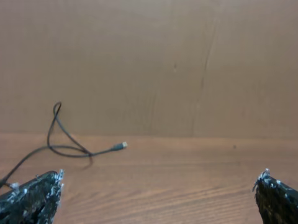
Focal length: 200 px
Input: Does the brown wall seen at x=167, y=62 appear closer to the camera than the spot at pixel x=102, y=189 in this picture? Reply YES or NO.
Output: NO
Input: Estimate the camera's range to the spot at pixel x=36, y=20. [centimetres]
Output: 50.7cm.
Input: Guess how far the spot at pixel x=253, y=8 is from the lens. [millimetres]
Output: Its depth is about 577mm.
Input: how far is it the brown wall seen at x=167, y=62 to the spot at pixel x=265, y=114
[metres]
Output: They're about 0.420m apart.
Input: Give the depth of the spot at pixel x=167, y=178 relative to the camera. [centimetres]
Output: About 45.9cm.
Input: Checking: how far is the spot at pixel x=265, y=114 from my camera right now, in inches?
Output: Close to 27.9in.
